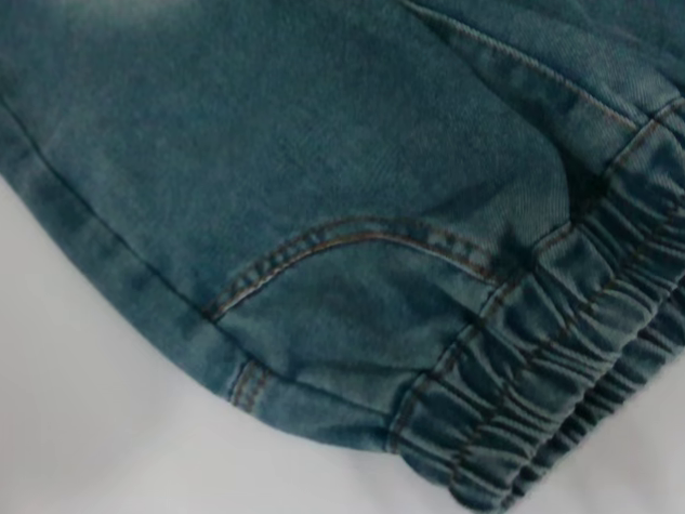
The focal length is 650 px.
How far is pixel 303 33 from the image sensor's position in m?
0.270

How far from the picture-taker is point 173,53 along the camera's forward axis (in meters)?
0.282

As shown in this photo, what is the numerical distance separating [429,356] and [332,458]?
2.09 inches

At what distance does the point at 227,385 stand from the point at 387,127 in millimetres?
117

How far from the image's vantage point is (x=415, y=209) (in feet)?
0.820

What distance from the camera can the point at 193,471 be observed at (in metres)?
0.253

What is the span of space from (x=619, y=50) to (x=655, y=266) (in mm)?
81

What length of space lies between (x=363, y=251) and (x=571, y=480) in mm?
110

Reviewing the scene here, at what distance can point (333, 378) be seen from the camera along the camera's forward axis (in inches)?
9.52

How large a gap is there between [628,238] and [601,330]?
0.115 feet

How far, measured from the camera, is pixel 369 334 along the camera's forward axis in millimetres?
243

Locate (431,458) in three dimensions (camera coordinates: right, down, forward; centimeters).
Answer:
(3.1, 7.1, 23.1)

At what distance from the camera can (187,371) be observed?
256 mm

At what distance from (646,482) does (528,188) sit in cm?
10.9

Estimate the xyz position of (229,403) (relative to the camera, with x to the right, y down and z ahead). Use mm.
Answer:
(-44, 57, 258)

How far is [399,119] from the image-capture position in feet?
0.842

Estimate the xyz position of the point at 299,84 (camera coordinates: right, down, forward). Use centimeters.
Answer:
(-1.8, -7.0, 26.8)

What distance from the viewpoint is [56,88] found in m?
0.295
